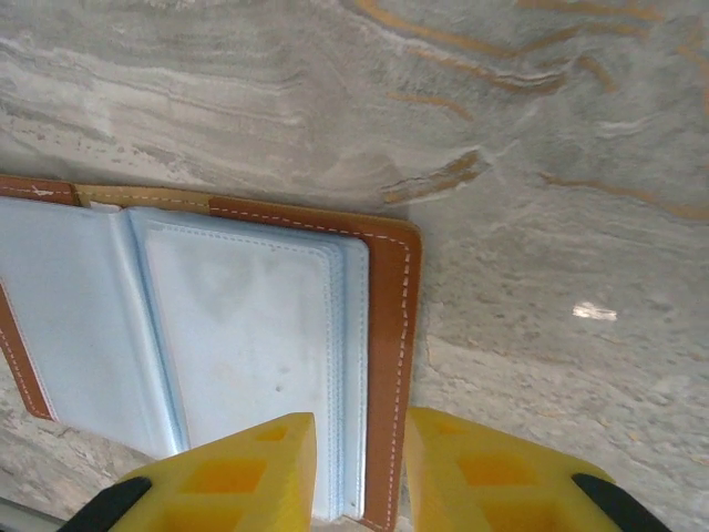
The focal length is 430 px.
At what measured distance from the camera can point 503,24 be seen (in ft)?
0.259

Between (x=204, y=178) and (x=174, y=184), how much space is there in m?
0.011

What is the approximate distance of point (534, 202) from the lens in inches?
3.53

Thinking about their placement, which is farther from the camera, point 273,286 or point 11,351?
point 11,351

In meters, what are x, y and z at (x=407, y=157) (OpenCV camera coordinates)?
(0.011, -0.024, 0.095)

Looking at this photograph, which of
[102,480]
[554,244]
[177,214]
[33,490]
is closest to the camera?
[554,244]

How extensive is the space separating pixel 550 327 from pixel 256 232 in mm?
73

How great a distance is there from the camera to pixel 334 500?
0.441 feet

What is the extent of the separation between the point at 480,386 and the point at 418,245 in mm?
44

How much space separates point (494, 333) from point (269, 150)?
7.1cm

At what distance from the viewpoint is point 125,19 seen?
0.103 meters

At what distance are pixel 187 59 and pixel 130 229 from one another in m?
0.050

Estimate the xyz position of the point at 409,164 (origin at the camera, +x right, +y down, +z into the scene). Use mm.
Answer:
(12, -22, 95)

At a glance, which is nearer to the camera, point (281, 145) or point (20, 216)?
point (281, 145)

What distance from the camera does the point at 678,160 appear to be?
0.257ft

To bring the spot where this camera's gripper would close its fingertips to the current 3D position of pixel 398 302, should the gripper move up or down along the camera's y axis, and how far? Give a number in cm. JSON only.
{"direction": "up", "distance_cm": 2.7}

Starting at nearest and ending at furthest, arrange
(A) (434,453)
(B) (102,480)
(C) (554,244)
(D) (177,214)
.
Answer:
(A) (434,453)
(C) (554,244)
(D) (177,214)
(B) (102,480)

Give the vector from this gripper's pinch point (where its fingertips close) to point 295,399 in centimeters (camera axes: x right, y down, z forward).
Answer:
(-1.8, 0.2, 2.8)

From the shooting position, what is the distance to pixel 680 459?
10.3 centimetres

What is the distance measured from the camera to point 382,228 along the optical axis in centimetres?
9.8

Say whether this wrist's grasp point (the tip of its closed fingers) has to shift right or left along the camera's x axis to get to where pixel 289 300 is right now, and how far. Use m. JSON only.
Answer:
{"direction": "left", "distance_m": 0.018}

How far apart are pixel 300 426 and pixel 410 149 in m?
0.061

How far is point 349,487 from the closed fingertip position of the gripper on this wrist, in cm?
4.9

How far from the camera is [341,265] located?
10.1cm

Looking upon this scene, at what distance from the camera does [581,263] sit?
3.61 inches

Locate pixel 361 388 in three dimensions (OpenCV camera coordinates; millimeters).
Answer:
(2, 33, 115)

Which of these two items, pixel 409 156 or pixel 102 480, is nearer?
pixel 409 156
